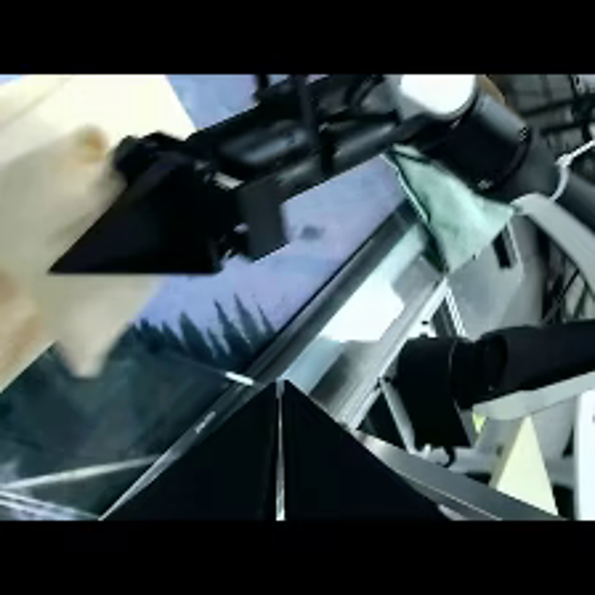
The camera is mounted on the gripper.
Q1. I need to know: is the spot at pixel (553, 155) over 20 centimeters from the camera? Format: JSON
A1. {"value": true}

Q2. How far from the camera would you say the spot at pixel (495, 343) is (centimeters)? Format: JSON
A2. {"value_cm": 74.0}

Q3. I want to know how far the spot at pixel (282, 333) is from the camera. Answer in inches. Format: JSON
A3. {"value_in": 26.7}

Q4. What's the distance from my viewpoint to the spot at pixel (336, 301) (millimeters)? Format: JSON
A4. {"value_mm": 752}

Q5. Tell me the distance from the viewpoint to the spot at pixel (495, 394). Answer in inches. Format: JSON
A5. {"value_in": 28.7}

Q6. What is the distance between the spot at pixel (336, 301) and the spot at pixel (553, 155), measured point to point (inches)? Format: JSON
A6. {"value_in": 13.1}

